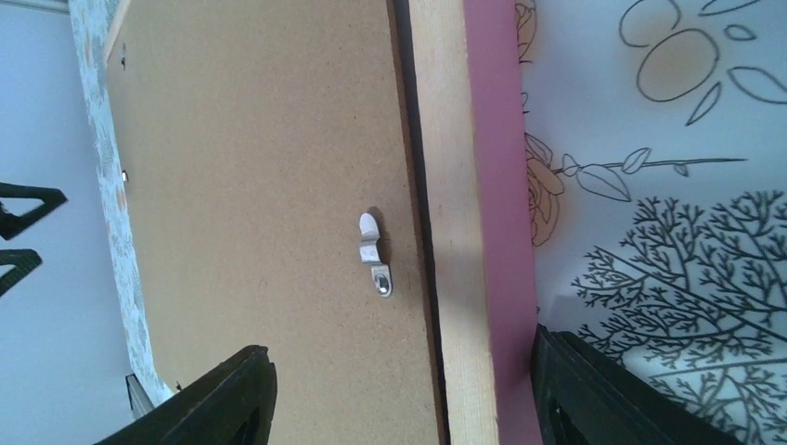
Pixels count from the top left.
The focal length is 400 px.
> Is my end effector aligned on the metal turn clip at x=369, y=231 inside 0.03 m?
Yes.
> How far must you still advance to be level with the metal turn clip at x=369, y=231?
5.1 cm.
